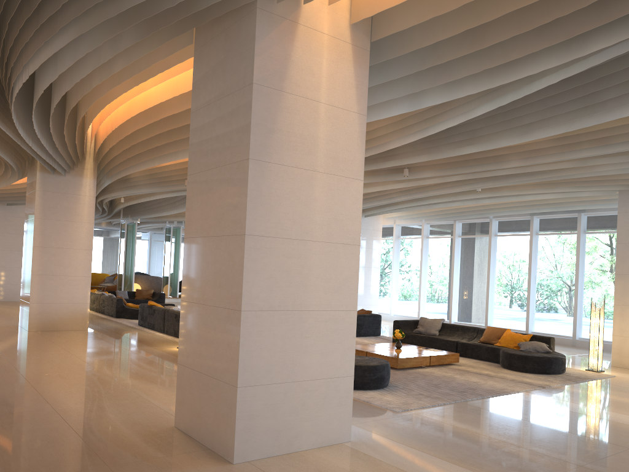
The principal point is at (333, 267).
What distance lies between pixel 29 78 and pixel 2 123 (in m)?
1.22

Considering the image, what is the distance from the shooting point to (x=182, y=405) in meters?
5.28

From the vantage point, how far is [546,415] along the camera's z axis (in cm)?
665

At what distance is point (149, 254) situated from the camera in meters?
30.7

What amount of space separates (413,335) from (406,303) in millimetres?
7169

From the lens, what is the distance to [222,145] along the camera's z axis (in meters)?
4.87

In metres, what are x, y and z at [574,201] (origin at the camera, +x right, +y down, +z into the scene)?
(5.98, -1.63, 13.51)

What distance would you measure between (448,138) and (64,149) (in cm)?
762

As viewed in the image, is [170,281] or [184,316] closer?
[184,316]

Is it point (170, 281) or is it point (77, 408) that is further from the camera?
point (170, 281)

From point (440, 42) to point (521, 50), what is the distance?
81 centimetres

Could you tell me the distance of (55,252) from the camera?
12.3 m

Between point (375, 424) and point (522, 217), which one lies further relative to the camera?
point (522, 217)

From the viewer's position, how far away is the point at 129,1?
160 inches

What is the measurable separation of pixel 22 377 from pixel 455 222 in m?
13.4

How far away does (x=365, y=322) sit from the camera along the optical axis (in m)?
14.0

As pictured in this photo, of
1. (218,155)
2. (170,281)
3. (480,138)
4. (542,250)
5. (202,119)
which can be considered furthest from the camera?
(170,281)

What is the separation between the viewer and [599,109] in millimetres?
6241

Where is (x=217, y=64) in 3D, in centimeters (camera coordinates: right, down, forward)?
(-107, -187, 503)

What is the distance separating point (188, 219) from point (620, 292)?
9224 millimetres

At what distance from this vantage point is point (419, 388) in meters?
7.83

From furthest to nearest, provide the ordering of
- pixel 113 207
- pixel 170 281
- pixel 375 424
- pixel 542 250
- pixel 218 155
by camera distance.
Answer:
1. pixel 170 281
2. pixel 113 207
3. pixel 542 250
4. pixel 375 424
5. pixel 218 155

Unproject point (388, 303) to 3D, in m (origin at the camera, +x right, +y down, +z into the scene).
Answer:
(2.03, 1.32, 20.09)
